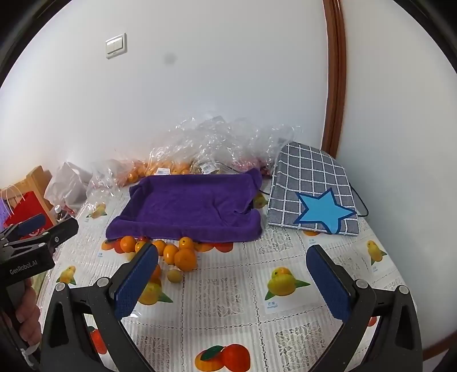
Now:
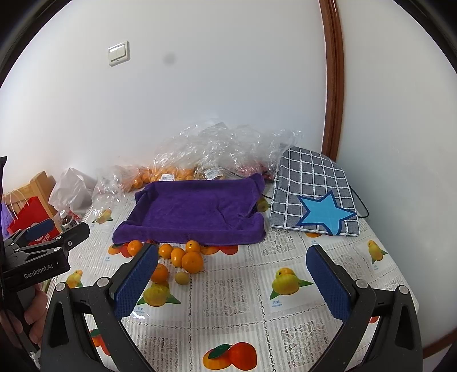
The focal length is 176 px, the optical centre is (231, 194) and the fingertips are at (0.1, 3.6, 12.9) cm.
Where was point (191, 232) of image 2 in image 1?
[185, 228]
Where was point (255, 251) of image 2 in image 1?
[251, 249]
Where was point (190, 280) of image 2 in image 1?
[183, 278]
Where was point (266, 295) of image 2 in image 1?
[261, 295]
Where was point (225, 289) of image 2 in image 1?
[219, 288]
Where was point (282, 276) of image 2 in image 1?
[278, 276]
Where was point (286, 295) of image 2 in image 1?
[282, 296]
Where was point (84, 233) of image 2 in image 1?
[72, 228]
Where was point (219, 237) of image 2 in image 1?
[214, 234]
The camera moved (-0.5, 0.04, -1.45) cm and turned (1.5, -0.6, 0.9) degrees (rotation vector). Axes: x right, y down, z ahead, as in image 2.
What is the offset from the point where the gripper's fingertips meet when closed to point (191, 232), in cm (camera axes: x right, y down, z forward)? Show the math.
Match in image 1: (185, 228)
Lens distortion: small
With the camera's turn undone = (185, 228) rotated by (-1.5, 0.6, -0.9) degrees = (187, 233)
Parallax in x = 187 - 191 = -4 px, too small to triangulate
Estimated depth ≈ 36.6 cm
Right of the camera ≈ -8.7 cm
Down from the camera ≈ 8.2 cm
From the fingertips = (right, down, depth) - fingertips = (-8.7, 8.2, 36.6) - (0.1, 3.6, 12.9) = (-8.8, 4.6, 23.7) cm
Between the fingers? no
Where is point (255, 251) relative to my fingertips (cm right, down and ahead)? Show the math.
Match in image 1: (251, 249)
Lens distortion: small
With the camera's turn undone = (251, 249) rotated by (-1.5, 0.6, -0.9) degrees = (254, 254)
Parallax in y = 254 - 251 = 3 px, too small to triangulate
Estimated depth ≈ 36.0 cm
Right of the camera ≈ 5.0 cm
Down from the camera ≈ 12.0 cm
From the fingertips = (right, down, depth) - fingertips = (5.0, 12.0, 36.0) - (0.1, 3.6, 12.9) = (4.9, 8.4, 23.1) cm
Between the fingers? no
